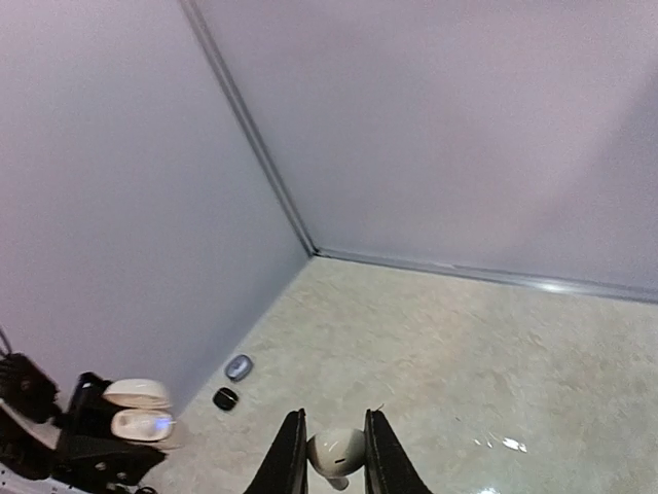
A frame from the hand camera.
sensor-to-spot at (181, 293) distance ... 71 centimetres
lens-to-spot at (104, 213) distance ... 57 centimetres
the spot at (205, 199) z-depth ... 74 centimetres
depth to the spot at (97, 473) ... 19 centimetres
